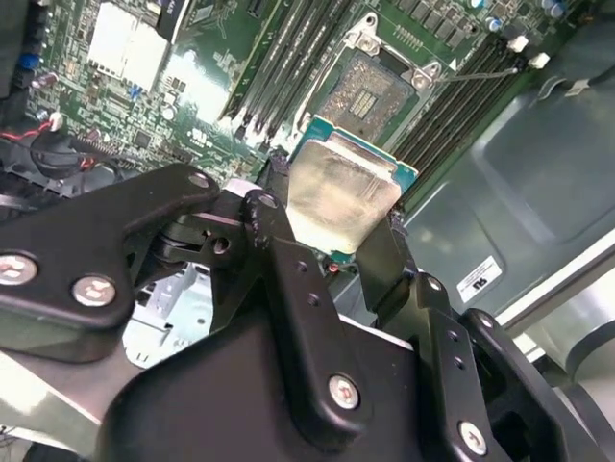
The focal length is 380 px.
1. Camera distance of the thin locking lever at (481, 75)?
26.3 cm
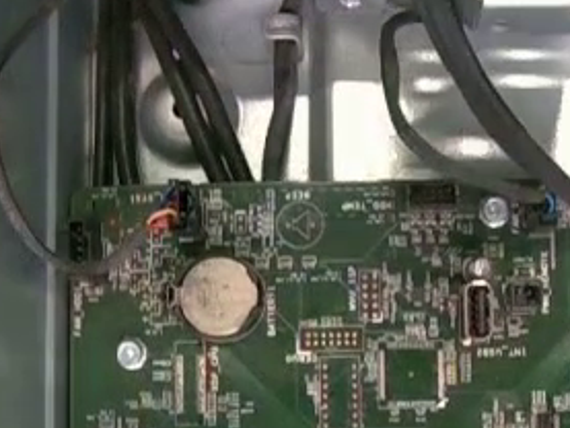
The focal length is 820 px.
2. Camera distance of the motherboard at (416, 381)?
20.4 cm
